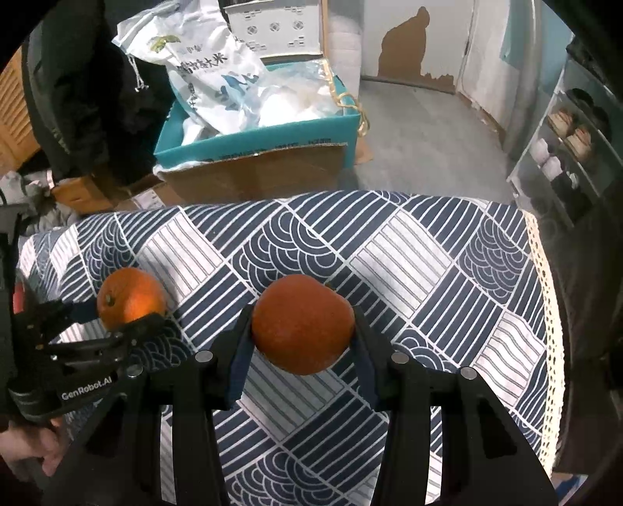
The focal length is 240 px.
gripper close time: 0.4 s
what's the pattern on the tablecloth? It's a navy and white patchwork of stripes, wavy lines and scalloped arcs.
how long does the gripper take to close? The gripper close time is 0.4 s.
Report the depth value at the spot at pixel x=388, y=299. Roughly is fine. approximately 19cm
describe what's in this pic Black gripper jaws are around an orange fruit on a navy and white patterned cloth, with a second orange fruit to the left and a teal box holding plastic bags behind.
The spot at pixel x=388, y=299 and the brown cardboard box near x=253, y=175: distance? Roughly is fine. approximately 32cm
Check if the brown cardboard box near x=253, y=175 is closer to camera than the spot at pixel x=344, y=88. no
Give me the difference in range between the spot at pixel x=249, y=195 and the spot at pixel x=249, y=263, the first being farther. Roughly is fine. approximately 25cm
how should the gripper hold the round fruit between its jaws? Gently, so it doesn't bruise.
